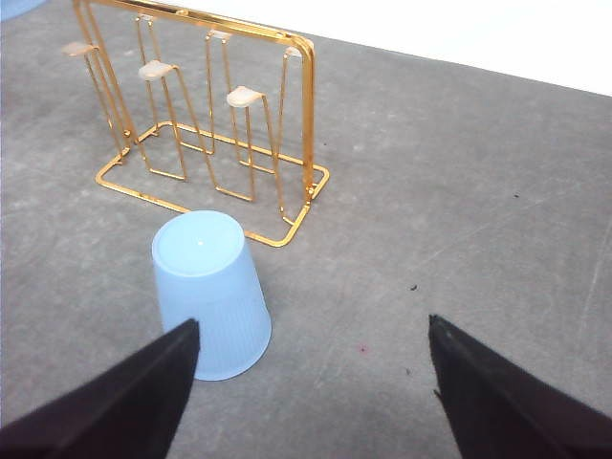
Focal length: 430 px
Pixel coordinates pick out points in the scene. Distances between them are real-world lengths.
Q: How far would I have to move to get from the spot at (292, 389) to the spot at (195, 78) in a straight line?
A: Approx. 48.0 centimeters.
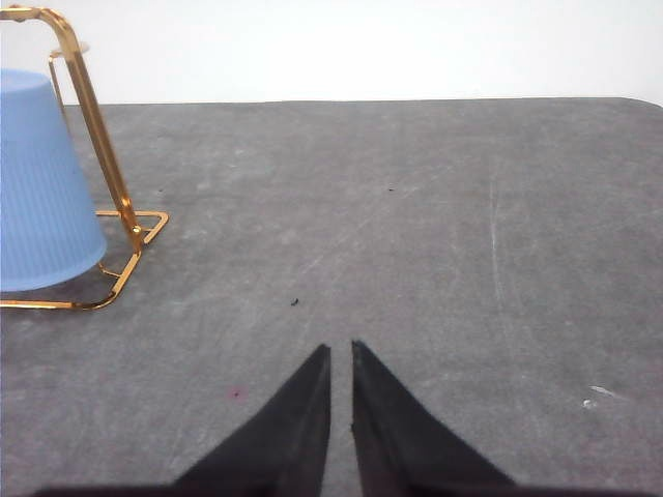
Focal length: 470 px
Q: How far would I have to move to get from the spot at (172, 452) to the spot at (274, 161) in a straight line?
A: Approx. 34.6 centimeters.
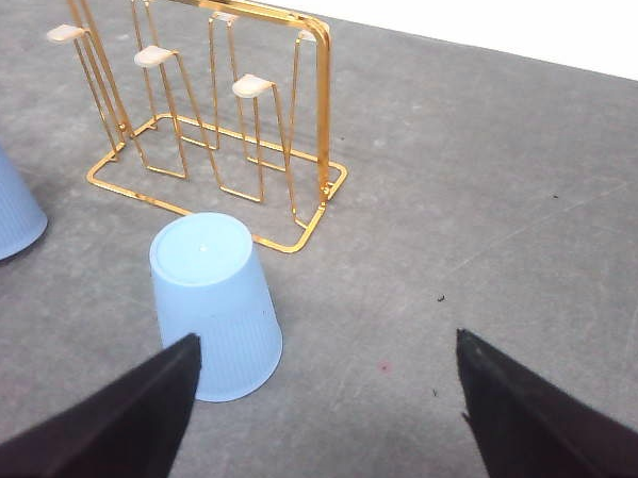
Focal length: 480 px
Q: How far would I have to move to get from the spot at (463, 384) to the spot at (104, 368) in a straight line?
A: Approx. 29.2 centimeters.
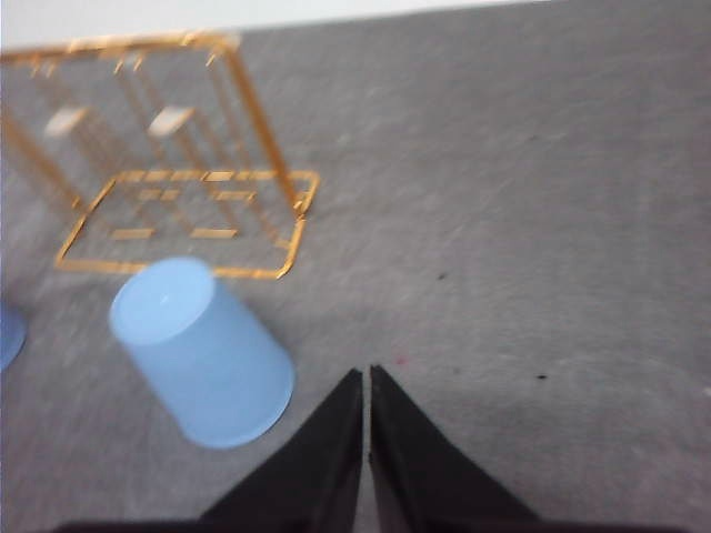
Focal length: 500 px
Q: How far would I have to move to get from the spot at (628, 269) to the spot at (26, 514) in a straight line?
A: Approx. 43.1 centimeters.
